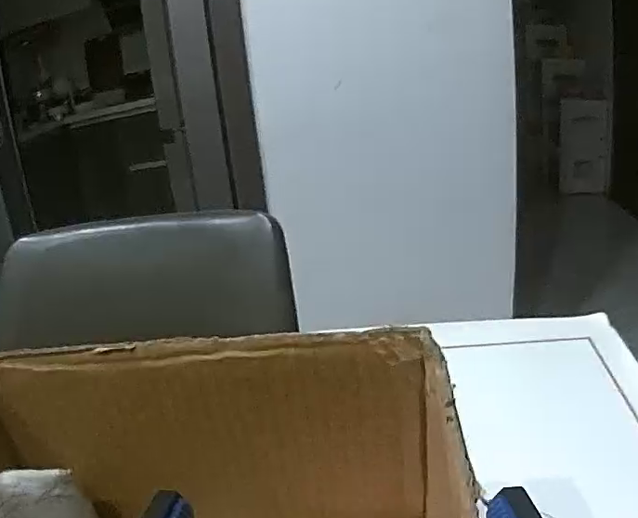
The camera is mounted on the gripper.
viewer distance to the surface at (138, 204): 3.36 m
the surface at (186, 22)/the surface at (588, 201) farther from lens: the surface at (588, 201)
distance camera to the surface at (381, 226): 1.35 m
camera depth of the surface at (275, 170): 1.31 m
